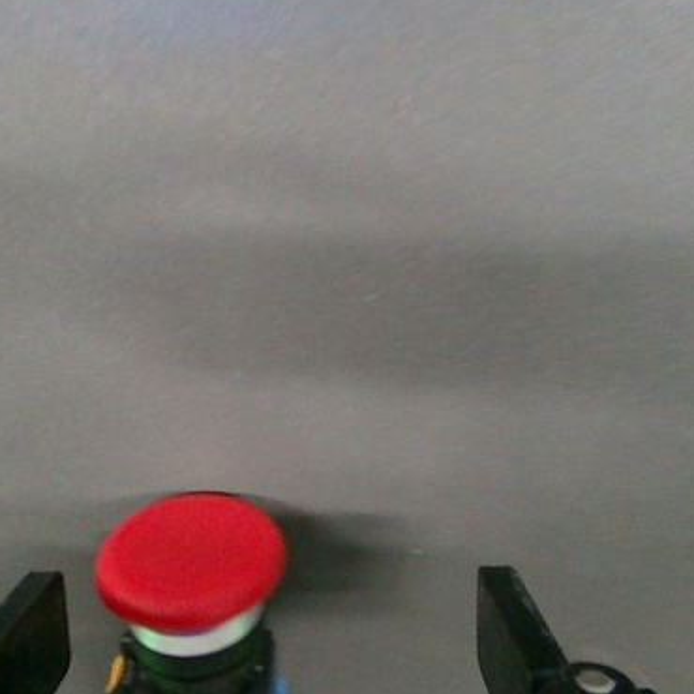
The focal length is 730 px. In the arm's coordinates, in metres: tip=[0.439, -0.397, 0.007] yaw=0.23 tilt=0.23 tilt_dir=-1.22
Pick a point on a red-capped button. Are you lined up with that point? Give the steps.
Red-capped button: pixel (192, 561)
Spot straight below the gripper: (275, 618)
Offset right in the picture ≈ -0.015 m
Offset up in the picture ≈ 0.022 m
Picture right, in the arm's axes = (cos(yaw), sin(yaw)) = (cos(0.23), sin(0.23)) = (0.974, 0.228)
Picture up, in the arm's axes = (-sin(yaw), cos(yaw)) = (-0.228, 0.974)
Move = offset right · picture right + offset up · picture up = -0.015 · (0.974, 0.228) + 0.022 · (-0.228, 0.974) = (-0.020, 0.018) m
New position = tip + move = (0.439, -0.397) + (-0.020, 0.018) = (0.419, -0.379) m
Length of the move = √((-0.020)² + 0.018²) = 0.027 m
Lined up (within 0.02 m)? 0.027 ≥ 0.02, so no
